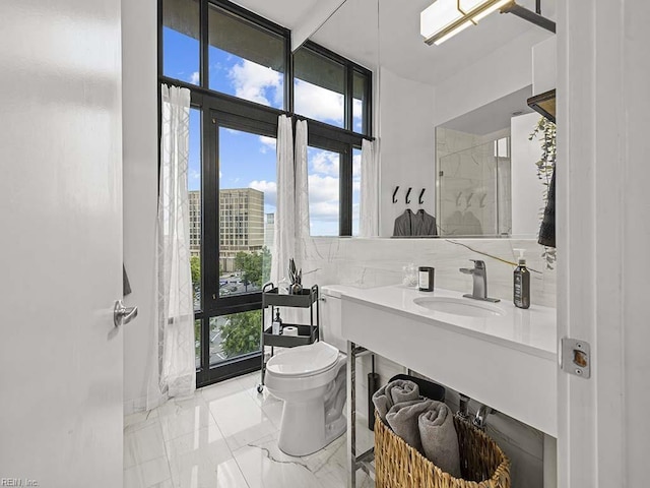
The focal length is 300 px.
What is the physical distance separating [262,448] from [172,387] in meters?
0.86

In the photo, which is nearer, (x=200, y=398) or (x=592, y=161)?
(x=592, y=161)

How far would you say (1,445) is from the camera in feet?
1.13

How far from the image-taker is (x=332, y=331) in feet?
6.86

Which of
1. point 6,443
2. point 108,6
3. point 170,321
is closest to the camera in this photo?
point 6,443

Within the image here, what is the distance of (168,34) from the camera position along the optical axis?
2.15 m

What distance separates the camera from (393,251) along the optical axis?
178cm

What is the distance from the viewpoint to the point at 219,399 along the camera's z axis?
213cm

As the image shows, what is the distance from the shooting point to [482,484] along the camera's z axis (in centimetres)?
85

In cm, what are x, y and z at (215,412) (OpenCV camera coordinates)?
(-72, 111, 197)

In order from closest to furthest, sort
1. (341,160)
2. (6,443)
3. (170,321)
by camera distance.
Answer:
(6,443)
(170,321)
(341,160)

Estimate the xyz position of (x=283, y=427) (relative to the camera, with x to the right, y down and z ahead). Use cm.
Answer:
(-23, 101, 164)

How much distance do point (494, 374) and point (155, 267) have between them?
1.99m

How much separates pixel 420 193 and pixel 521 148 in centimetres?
54

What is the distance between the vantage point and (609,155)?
1.60 feet

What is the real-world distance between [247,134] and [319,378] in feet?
6.40

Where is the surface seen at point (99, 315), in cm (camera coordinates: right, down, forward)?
(-52, 17, 69)

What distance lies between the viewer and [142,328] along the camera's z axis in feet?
6.50

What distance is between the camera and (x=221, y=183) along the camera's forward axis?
2375mm

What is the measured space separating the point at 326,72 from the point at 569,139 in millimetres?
2431

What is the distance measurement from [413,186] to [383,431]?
124 centimetres

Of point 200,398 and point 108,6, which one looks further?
point 200,398

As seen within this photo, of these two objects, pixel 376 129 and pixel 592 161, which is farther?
pixel 376 129
